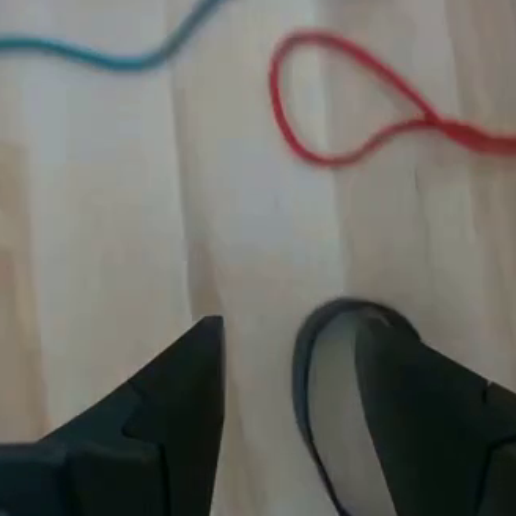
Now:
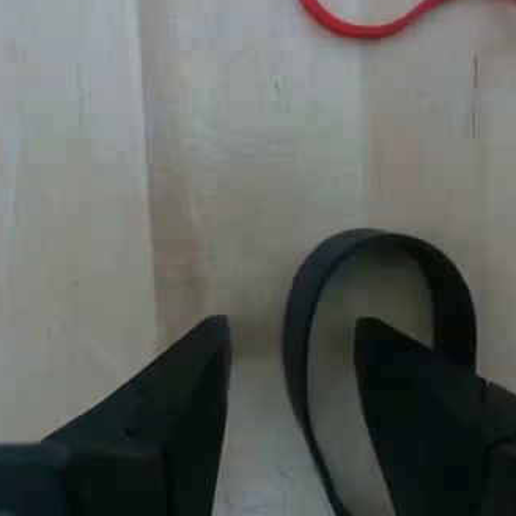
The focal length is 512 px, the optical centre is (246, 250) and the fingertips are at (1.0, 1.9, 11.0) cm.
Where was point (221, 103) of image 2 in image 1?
[236, 216]
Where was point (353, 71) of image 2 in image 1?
[328, 189]
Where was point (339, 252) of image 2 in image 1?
[328, 312]
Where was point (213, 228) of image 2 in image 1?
[235, 303]
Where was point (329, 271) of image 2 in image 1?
[320, 330]
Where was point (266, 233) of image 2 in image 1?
[274, 305]
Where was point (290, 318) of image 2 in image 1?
[295, 362]
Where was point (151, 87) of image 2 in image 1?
[188, 207]
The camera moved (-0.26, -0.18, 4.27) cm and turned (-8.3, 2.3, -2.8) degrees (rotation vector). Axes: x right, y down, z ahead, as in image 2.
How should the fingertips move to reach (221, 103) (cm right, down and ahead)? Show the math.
Match in image 1: (236, 216)
Lens distortion: small
Corrected for the turn = (236, 216) rotated by (8.3, -2.3, 2.8) degrees = (219, 139)
Disparity in y = 139 - 103 = 36 px
Pixels from centre = 139 - 250 = -111 px
Depth = (focal length * move down - pixels from centre * move ahead) / disparity = (512 * (-0.18) - (-111) * 4.27) / 36 = (-92.16 - (-473.97)) / 36 = 381.81 / 36 = 10.6 cm
Right of the camera = (x - centre x) * depth / focal length = (221 - 246) * 10.6 / 512 = -0.5 cm
Down from the camera = (y - centre y) * depth / focal length = (103 - 250) * 10.6 / 512 = -3.0 cm
From the fingertips = (right, down, depth) - fingertips = (-0.5, -3.0, 10.6) - (1.0, 1.9, 11.0) = (-1.5, -4.9, -0.4) cm
Would closing now pinch that exact spot? no
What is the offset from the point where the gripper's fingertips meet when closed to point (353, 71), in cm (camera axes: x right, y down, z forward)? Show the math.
Match in image 1: (328, 189)
Lens distortion: small
Corrected for the turn = (328, 189) rotated by (8.3, -2.3, 2.8) degrees = (314, 116)
Disparity in y = 116 - 71 = 45 px
Pixels from centre = 116 - 250 = -134 px
Depth = (focal length * move down - pixels from centre * move ahead) / disparity = (512 * (-0.18) - (-134) * 4.27) / 45 = (-92.16 - (-572.18)) / 45 = 480.02 / 45 = 10.7 cm
Right of the camera = (x - centre x) * depth / focal length = (353 - 246) * 10.7 / 512 = 2.2 cm
Down from the camera = (y - centre y) * depth / focal length = (71 - 250) * 10.7 / 512 = -3.7 cm
From the fingertips = (right, down, depth) - fingertips = (2.2, -3.7, 10.7) - (1.0, 1.9, 11.0) = (1.2, -5.6, -0.3) cm
Would closing now pinch that exact spot? no
